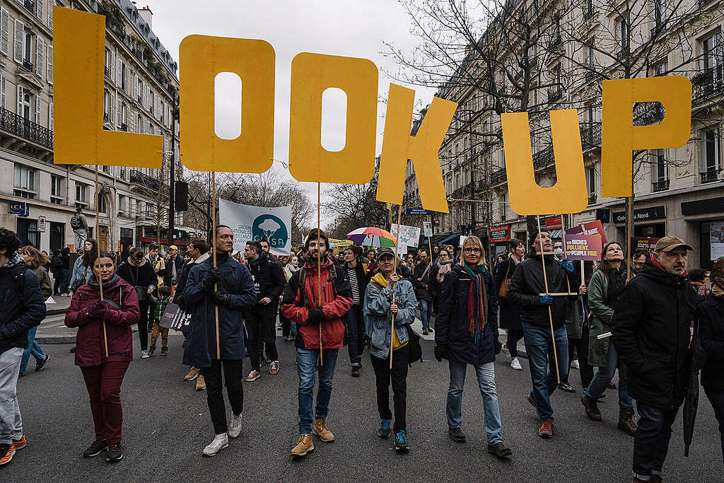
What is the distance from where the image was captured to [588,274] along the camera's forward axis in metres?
8.27

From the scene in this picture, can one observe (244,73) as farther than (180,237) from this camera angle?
No

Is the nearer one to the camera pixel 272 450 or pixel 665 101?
pixel 272 450

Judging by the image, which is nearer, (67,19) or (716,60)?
(67,19)

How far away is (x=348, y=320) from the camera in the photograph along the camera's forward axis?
6.88 meters

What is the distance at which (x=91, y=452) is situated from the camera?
12.4 ft

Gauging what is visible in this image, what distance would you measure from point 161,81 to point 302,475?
48359 millimetres

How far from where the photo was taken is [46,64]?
26375mm

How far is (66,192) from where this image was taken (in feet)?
91.5

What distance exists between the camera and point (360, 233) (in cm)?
1509

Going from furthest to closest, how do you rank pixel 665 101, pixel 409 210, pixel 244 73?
pixel 409 210, pixel 665 101, pixel 244 73

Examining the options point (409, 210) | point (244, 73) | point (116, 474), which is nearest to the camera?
point (116, 474)

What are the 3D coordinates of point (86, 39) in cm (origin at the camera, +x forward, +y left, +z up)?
(394, 242, 177)

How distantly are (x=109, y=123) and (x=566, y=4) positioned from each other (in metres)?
30.9

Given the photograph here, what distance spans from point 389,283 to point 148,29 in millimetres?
50340

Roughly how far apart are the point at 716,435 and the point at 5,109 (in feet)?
97.2

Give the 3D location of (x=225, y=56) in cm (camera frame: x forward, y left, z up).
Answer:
(411, 126, 169)

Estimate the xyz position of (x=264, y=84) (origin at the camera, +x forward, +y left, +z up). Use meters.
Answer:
(4.20, 0.92, 1.47)

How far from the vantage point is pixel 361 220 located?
33156 millimetres

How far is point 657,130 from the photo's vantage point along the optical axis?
4992 mm

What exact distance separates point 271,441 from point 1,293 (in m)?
2.61

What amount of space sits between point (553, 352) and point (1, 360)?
5118mm

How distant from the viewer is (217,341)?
12.8 feet
